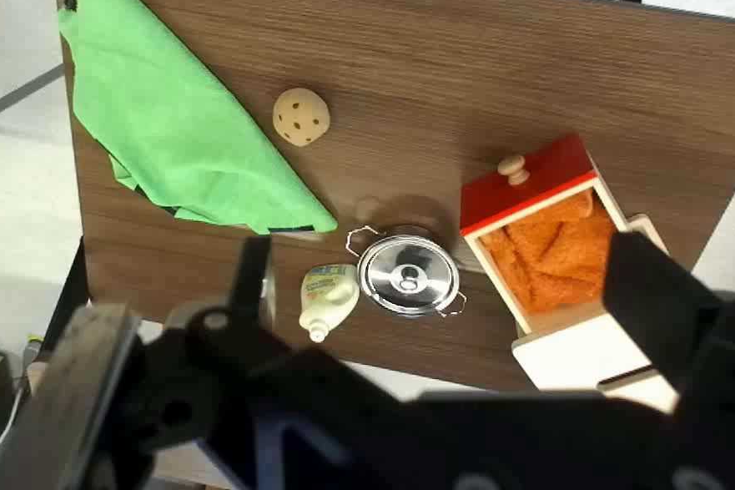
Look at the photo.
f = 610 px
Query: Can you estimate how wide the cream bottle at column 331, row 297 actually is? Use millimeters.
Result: 59
